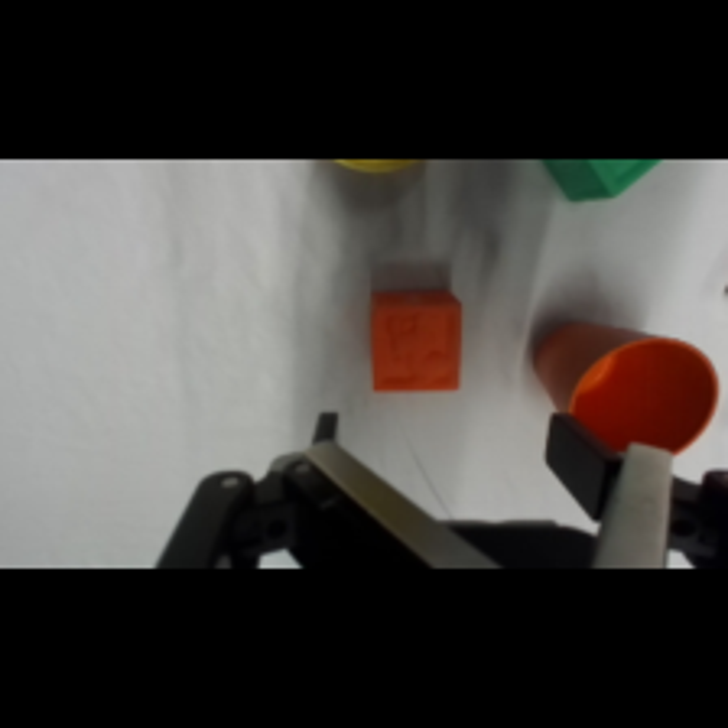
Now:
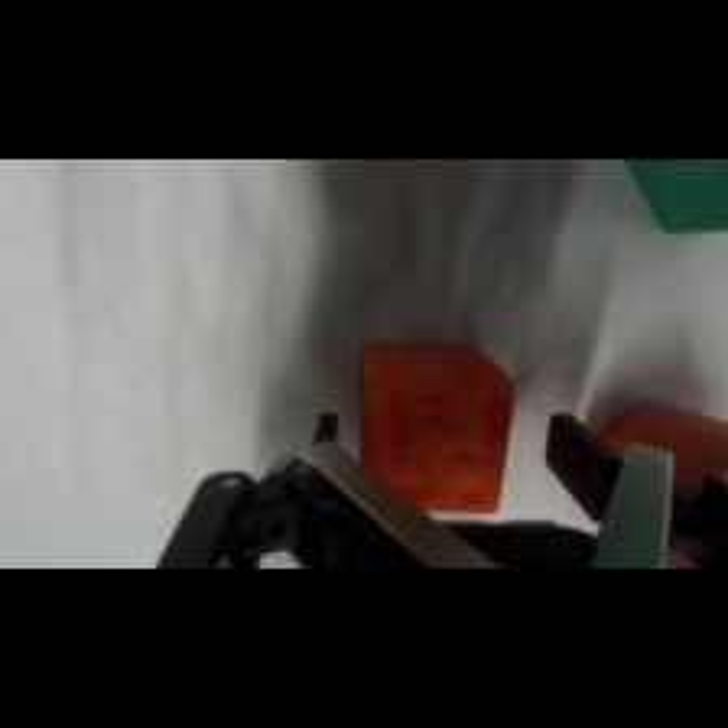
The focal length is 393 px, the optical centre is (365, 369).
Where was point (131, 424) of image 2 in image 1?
[219, 355]
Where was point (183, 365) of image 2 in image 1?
[251, 313]
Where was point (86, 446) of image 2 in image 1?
[190, 373]
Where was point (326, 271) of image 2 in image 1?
[342, 242]
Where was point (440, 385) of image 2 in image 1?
[416, 308]
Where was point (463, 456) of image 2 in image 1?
[433, 353]
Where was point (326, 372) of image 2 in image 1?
[346, 312]
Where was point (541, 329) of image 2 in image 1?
[491, 273]
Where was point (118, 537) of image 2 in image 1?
[214, 435]
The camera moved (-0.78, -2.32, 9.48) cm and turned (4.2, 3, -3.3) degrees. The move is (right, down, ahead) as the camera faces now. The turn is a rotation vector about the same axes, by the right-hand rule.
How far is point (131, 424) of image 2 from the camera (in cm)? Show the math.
In image 1: (219, 355)
Lens distortion: small
Without the rotation = (219, 355) rotated by (-4.2, -3, 3.3) degrees = (195, 375)
Disparity in x = 195 − 131 = 64 px
Pixels from centre = 195 − 365 = -170 px
Depth = (focal length × move right − pixels from centre × move ahead) / disparity = (393 × (-0.78) − (-170) × 9.48) / 64 = (-306.54 − (-1611.6)) / 64 = 1305.06 / 64 = 20.4 cm
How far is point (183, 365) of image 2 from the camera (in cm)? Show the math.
In image 1: (251, 313)
Lens distortion: small
Without the rotation = (251, 313) rotated by (-4.2, -3, 3.3) degrees = (232, 334)
Disparity in x = 232 − 183 = 49 px
Pixels from centre = 232 − 365 = -133 px
Depth = (focal length × move right − pixels from centre × move ahead) / disparity = (393 × (-0.78) − (-133) × 9.48) / 49 = (-306.54 − (-1260.84)) / 49 = 954.3 / 49 = 19.5 cm
